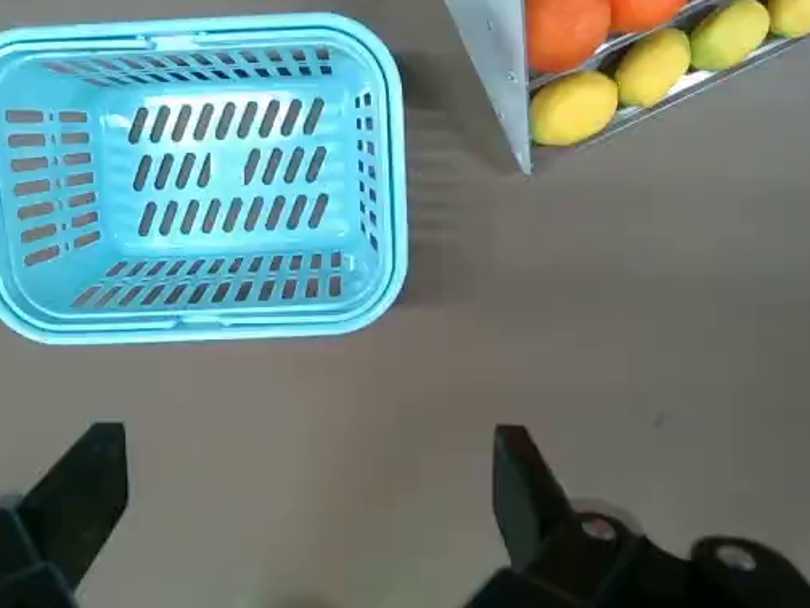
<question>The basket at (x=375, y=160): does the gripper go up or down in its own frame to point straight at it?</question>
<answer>up</answer>
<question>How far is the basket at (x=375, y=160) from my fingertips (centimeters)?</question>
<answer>34.8 centimeters</answer>
